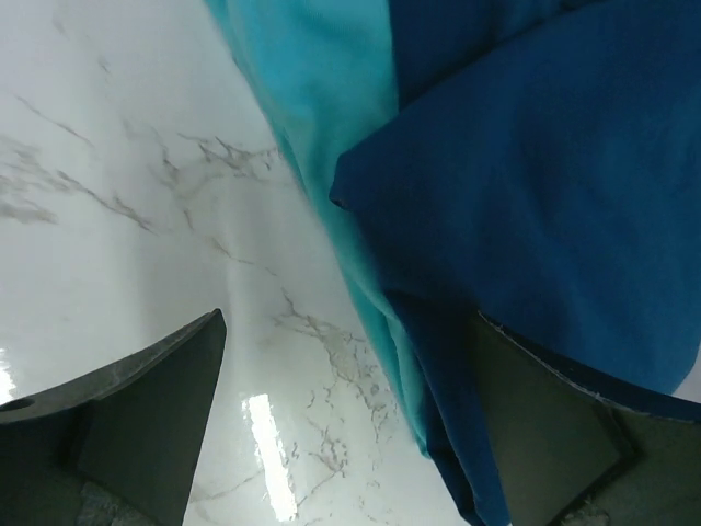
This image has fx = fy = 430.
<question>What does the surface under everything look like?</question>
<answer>It is a shiny white surface with a grey-brown marble pattern.</answer>
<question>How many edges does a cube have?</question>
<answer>A cube has 12 edges.</answer>
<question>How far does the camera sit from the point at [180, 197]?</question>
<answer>15.2 centimetres</answer>
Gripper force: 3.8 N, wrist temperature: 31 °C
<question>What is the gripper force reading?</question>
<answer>The gripper force is 3.8 N.</answer>
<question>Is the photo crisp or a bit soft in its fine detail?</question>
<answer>A bit soft</answer>
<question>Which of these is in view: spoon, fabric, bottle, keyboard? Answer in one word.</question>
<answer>Fabric</answer>
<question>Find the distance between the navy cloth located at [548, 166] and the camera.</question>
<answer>15.6 centimetres</answer>
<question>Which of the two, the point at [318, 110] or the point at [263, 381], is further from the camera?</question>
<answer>the point at [263, 381]</answer>
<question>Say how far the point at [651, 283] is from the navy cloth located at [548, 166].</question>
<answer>7.4 centimetres</answer>
